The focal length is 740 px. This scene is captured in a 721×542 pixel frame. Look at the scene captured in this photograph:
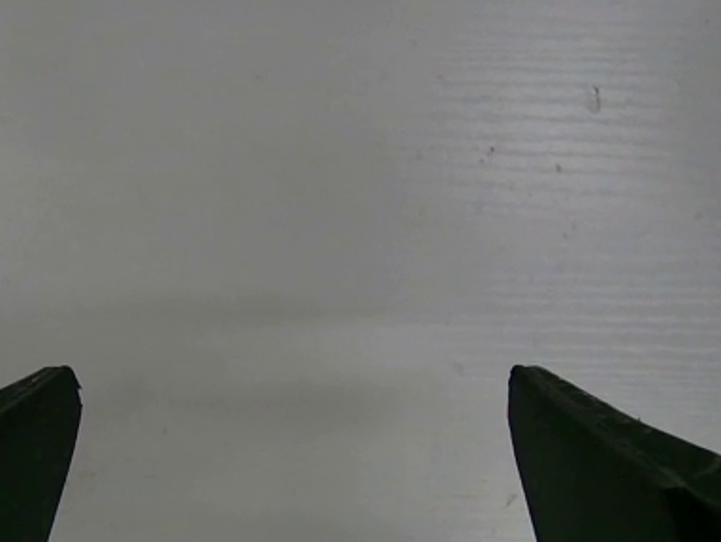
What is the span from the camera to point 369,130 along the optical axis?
23.4cm

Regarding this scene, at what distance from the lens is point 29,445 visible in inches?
4.82

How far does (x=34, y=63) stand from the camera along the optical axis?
23.9cm

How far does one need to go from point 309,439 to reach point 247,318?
0.145ft

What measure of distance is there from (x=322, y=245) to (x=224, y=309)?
3.8cm

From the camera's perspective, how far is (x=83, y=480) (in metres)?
0.243

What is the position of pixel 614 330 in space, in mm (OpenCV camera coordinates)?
(78, 19, 231)

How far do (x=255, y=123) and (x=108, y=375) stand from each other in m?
0.097

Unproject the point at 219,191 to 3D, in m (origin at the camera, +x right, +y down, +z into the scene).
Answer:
(-0.046, -0.026, 0.237)

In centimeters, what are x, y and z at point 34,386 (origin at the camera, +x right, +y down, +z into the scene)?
(-5.8, 2.1, 12.7)

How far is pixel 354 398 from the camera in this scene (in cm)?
23.7

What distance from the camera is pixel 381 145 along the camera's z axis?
234 mm

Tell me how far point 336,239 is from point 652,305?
0.099 meters

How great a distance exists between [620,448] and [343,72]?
0.165 m

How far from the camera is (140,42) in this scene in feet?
0.778

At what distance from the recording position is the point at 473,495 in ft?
0.773

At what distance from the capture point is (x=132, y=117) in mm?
238

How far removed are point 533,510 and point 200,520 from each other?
14.2 cm
